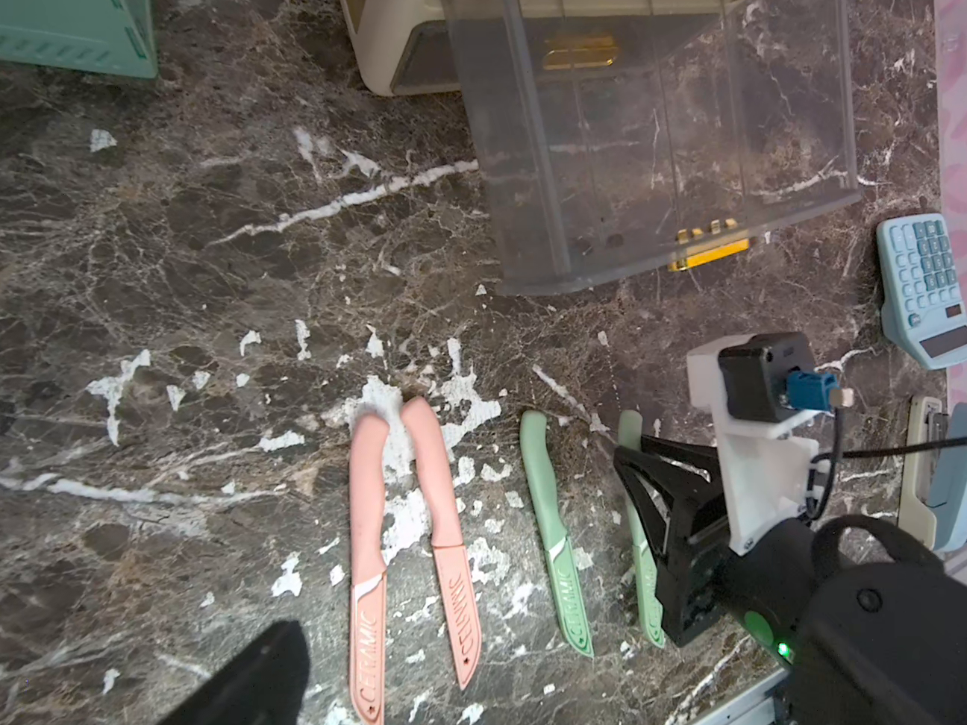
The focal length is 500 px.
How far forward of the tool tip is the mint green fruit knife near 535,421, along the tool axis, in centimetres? About 21.0 cm.
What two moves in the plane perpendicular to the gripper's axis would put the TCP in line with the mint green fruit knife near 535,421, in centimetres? Left: 0.7 cm, then down: 8.7 cm.
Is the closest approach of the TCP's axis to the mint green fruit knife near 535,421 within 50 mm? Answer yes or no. no
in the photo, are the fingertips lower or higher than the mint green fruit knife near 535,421 Lower.
